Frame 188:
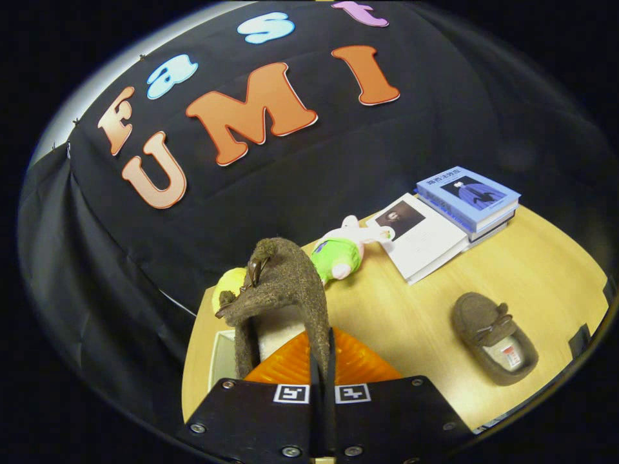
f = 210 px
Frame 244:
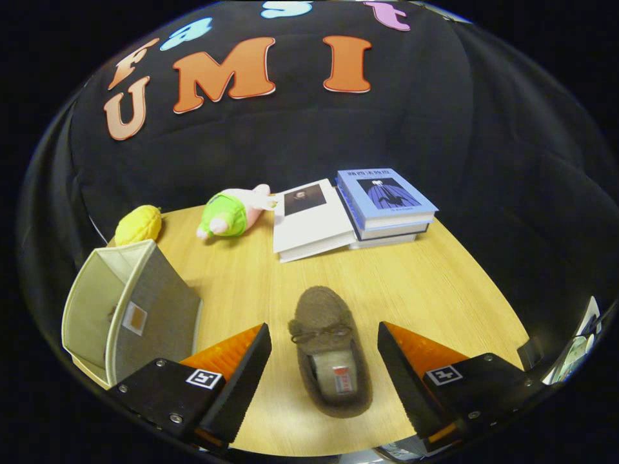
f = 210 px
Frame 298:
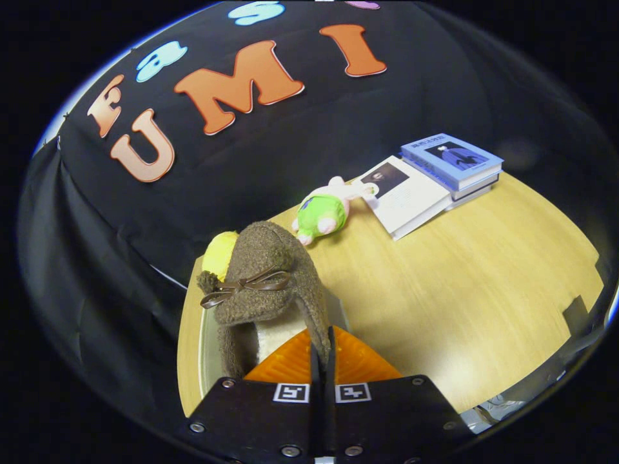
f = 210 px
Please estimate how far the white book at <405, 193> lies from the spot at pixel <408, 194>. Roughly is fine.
1 cm.

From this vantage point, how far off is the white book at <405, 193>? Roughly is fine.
45 cm.

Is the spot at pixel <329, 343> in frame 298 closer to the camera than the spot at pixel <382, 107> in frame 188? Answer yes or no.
Yes.

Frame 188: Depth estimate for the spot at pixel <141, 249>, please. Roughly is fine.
73 cm.

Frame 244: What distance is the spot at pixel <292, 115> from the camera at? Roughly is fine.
58 cm.

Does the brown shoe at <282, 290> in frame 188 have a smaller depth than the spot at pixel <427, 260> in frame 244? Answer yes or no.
Yes.

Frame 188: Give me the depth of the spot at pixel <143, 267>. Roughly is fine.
77 cm.

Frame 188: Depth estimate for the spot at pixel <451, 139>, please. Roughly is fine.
60 cm.

